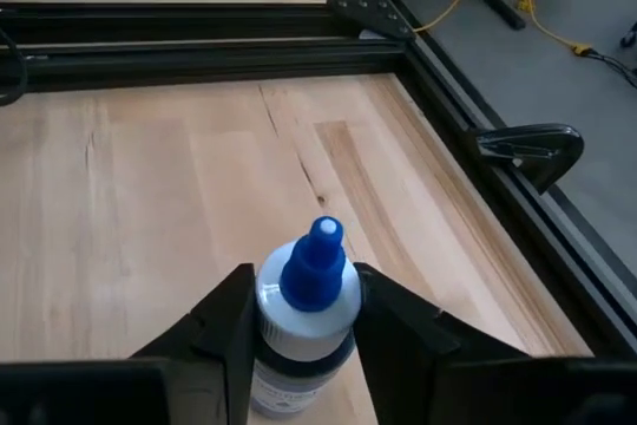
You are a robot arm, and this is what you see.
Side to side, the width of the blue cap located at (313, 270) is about 12 millimeters.
